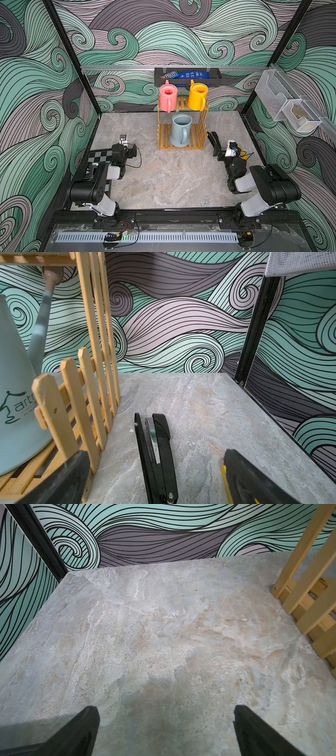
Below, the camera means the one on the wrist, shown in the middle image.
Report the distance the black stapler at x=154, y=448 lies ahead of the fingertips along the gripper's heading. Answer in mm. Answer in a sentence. Only counting the approach direction, the black stapler at x=154, y=448 is forward of the fingertip plane by 89mm.
